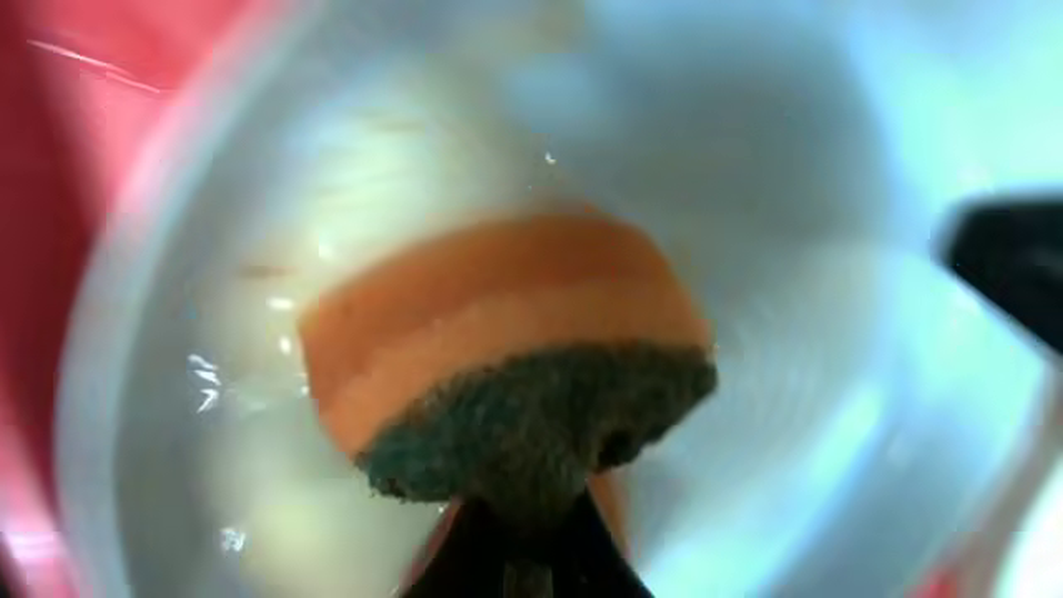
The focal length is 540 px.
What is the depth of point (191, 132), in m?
0.071
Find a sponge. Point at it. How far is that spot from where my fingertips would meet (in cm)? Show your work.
Where the fingertips would meet: at (527, 490), depth ≈ 9.5 cm
Sponge: at (507, 354), depth ≈ 8.6 cm
Ahead = object depth - fingertip depth = 8.6 - 9.5 = -0.9 cm
Right of the fingertips ≈ -0.3 cm
Down from the fingertips ≈ -2.5 cm
Distance = √(ahead² + right² + down²) = √((-0.9)² + (-0.3)² + (-2.5)²) = 2.7 cm
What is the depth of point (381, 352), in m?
0.087
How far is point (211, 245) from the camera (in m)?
0.076
